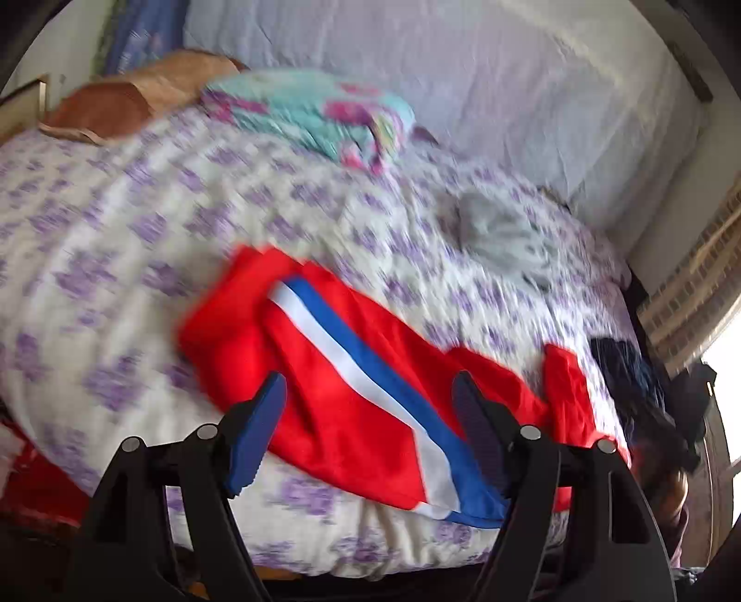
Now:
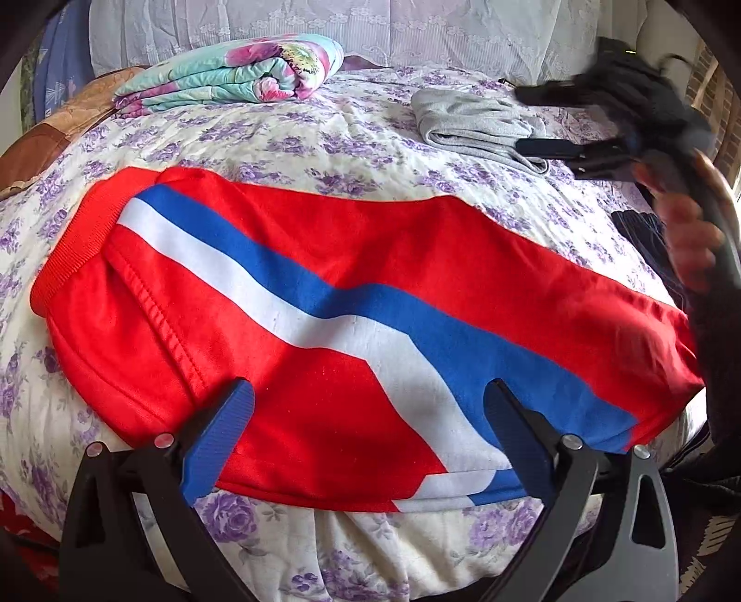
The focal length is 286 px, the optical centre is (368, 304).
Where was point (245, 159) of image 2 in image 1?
[336, 248]
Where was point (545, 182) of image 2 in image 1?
[543, 305]
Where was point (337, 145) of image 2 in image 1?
[399, 245]
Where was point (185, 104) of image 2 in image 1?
[272, 134]
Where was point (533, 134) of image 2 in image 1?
[547, 264]
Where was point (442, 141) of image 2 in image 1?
[474, 256]
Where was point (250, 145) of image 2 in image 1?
[338, 229]
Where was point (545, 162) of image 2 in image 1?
[550, 285]
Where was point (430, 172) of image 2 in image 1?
[459, 290]
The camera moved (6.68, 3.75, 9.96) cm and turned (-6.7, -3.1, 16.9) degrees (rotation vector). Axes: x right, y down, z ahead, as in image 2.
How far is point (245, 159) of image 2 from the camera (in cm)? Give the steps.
In image 1: (336, 248)
Lens distortion: too large to triangulate
Depth ≈ 21.4 cm
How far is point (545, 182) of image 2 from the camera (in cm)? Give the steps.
In image 1: (543, 305)
Lens distortion: too large to triangulate
Depth ≈ 36.8 cm
